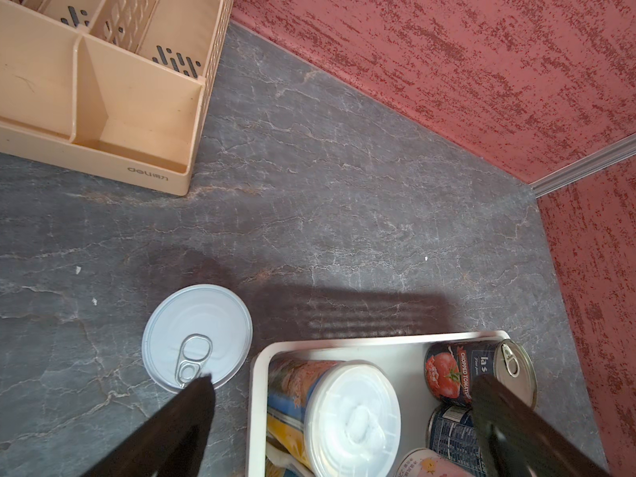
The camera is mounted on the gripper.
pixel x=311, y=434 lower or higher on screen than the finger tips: lower
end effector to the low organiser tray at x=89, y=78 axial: 18.6 centimeters
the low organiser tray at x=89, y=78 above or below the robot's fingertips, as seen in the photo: above
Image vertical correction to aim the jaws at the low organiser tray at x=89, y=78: up
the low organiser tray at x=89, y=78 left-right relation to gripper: left
